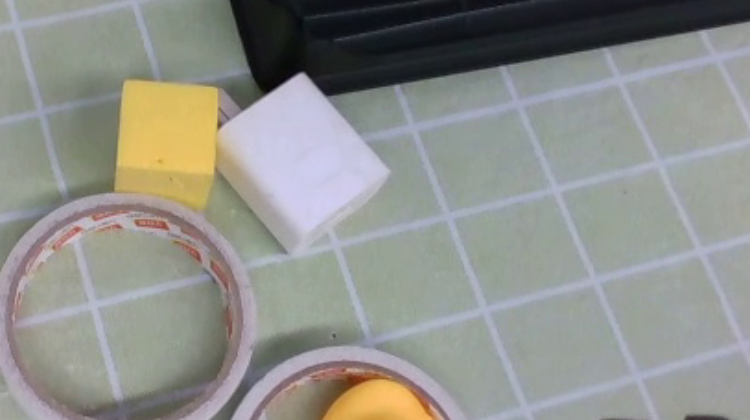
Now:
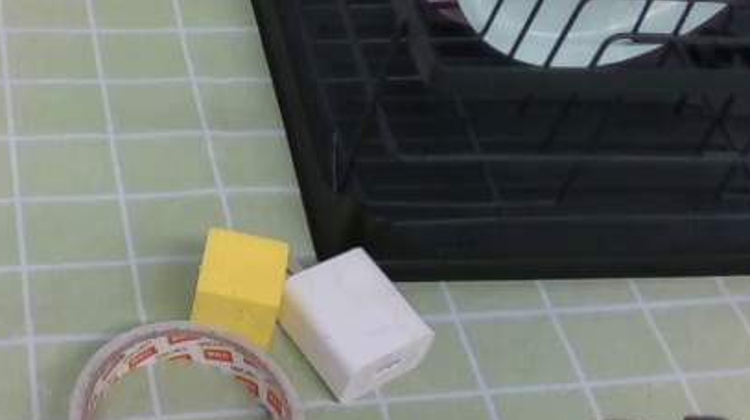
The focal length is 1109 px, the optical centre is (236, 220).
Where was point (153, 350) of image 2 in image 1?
[78, 229]
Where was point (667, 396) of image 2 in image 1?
[644, 191]
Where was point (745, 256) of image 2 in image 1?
[735, 8]
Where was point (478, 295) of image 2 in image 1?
[436, 96]
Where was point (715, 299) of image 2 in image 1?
[699, 59]
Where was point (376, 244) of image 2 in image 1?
[319, 62]
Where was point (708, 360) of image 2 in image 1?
[689, 138]
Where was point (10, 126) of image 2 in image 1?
out of view
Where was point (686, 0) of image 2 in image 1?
out of view
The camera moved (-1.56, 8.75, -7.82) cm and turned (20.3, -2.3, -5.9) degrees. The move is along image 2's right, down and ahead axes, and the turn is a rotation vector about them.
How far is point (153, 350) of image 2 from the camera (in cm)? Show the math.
Match in image 1: (78, 229)
Lens distortion: small
Without the rotation = (78, 229) rotated by (-20.3, 2.3, 5.9) degrees = (93, 623)
Parallax in y = 623 - 350 = 273 px
Pixels from centre = 623 - 220 = 403 px
Depth = (focal length · move down - pixels from centre · move ahead) / parallax = (1109 · 8.75 - 403 · (-7.82)) / 273 = (9703.75 - (-3151.46)) / 273 = 12855.21 / 273 = 47.1 cm
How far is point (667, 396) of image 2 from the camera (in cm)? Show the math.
Match in image 1: (644, 191)
Lens distortion: small
Without the rotation = (644, 191) rotated by (-20.3, 2.3, 5.9) degrees = (703, 650)
Parallax in y = 650 - 396 = 254 px
Pixels from centre = 650 - 220 = 430 px
Depth = (focal length · move down - pixels from centre · move ahead) / parallax = (1109 · 8.75 - 430 · (-7.82)) / 254 = (9703.75 - (-3362.6)) / 254 = 13066.35 / 254 = 51.4 cm
